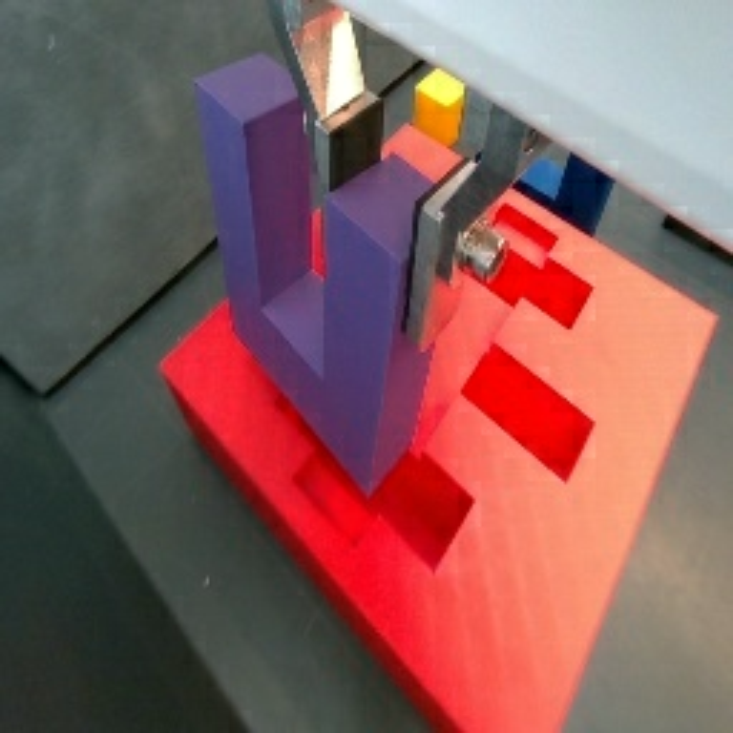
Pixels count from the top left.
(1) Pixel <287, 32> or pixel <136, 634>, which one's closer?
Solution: pixel <287, 32>
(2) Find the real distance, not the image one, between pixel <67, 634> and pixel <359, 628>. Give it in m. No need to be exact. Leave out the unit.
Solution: 0.12
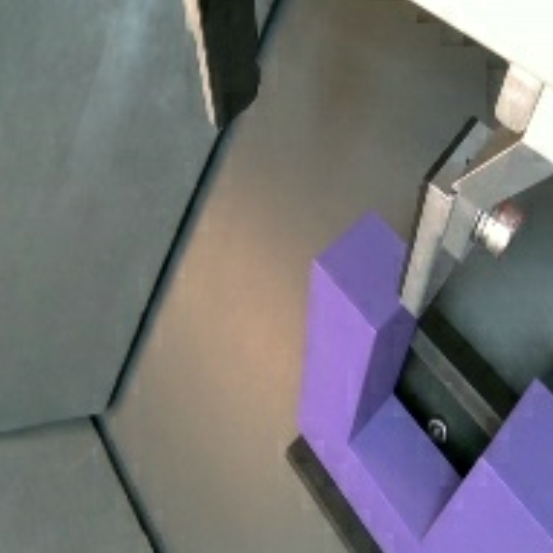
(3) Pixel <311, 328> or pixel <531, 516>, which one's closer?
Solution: pixel <531, 516>
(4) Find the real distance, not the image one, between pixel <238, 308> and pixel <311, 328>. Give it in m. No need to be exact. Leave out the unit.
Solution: 0.13
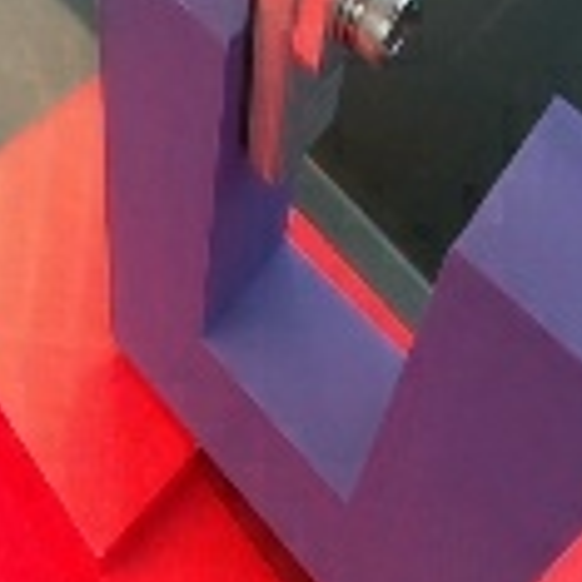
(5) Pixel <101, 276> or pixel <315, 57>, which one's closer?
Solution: pixel <315, 57>
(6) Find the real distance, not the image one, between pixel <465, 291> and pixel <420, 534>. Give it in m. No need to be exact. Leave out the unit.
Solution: 0.05
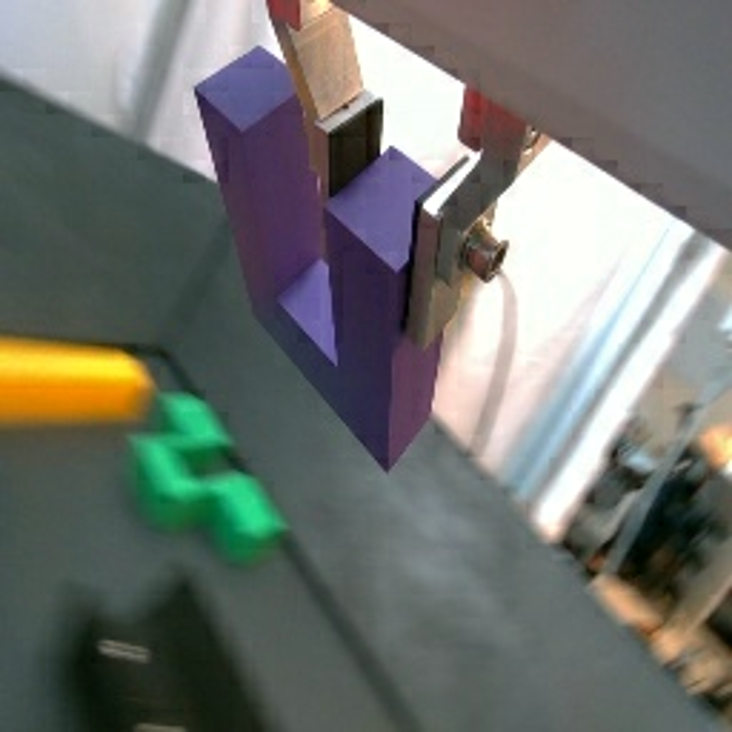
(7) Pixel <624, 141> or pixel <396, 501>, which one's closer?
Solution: pixel <624, 141>
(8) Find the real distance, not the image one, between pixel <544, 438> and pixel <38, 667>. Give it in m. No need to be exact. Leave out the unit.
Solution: 0.51
